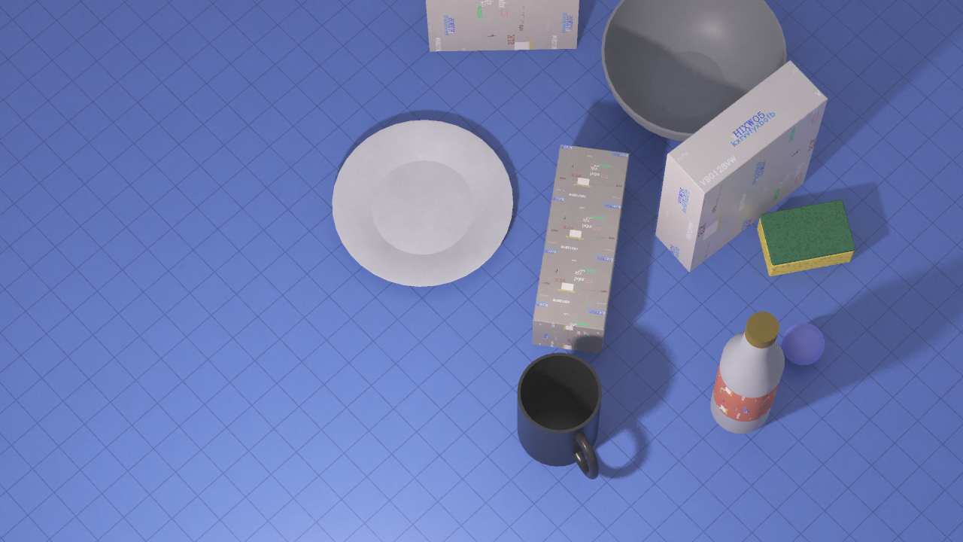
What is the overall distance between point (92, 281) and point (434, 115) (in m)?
0.399

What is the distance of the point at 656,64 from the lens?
2475mm

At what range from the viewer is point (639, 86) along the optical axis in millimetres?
2462

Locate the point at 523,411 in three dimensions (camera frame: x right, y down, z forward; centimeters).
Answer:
(4.0, 13.4, 222.4)

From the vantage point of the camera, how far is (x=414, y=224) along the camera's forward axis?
241.2 centimetres

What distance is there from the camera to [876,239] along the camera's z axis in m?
2.403

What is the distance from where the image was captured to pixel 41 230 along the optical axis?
2420 millimetres

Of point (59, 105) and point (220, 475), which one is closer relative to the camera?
point (220, 475)

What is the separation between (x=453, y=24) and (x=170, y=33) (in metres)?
0.314

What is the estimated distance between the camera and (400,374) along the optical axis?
2.357 metres

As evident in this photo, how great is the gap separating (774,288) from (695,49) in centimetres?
28.2

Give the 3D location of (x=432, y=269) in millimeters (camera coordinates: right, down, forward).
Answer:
(-51, -2, 2386)

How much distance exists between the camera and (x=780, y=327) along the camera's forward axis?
2370 mm

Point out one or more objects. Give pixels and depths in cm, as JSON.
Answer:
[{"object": "mug", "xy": [560, 406], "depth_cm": 233.8}, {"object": "box", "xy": [580, 249], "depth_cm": 232.7}]

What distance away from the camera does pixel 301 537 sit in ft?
7.534

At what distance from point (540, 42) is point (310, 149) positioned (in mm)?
270
